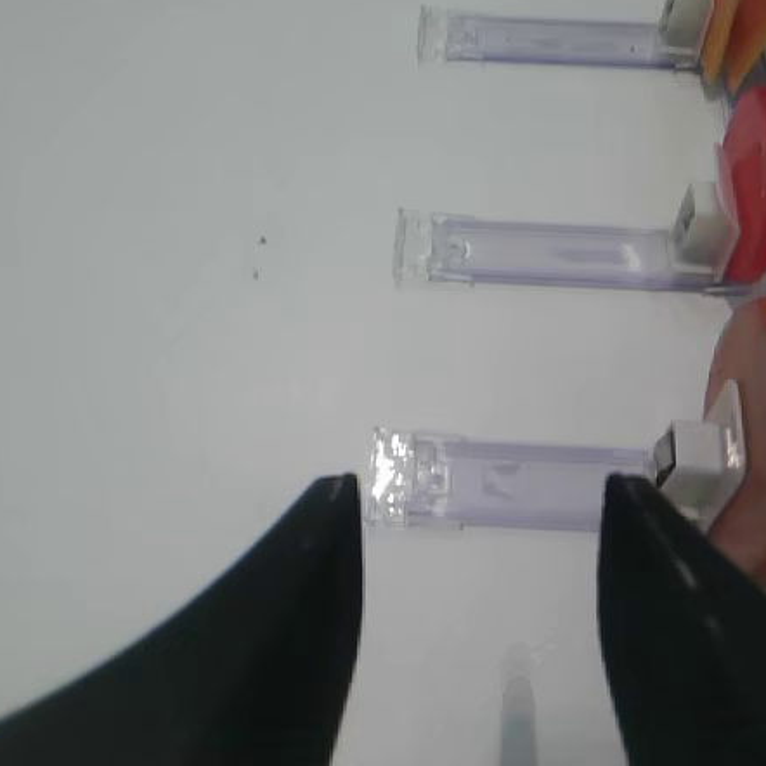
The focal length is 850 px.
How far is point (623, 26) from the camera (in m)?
0.481
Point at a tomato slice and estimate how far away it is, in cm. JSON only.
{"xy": [758, 149], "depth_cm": 33.5}
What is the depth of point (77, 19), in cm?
47.3
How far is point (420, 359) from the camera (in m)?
0.358
